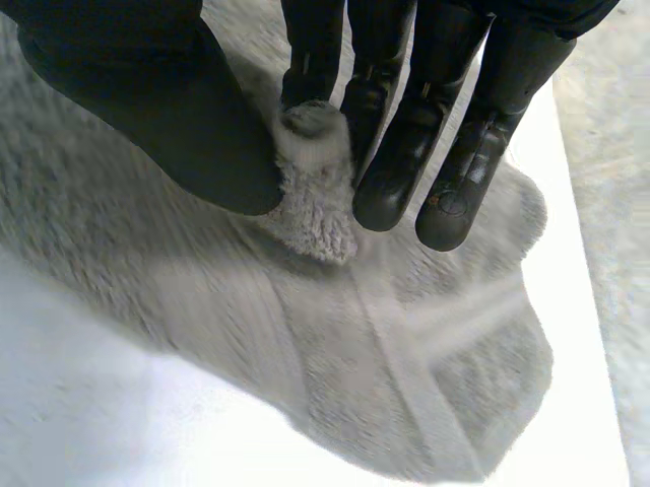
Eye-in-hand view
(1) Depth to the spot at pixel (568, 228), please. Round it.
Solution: around 50 cm
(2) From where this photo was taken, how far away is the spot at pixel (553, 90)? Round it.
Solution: around 59 cm
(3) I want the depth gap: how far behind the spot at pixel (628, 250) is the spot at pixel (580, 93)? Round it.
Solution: around 7 cm
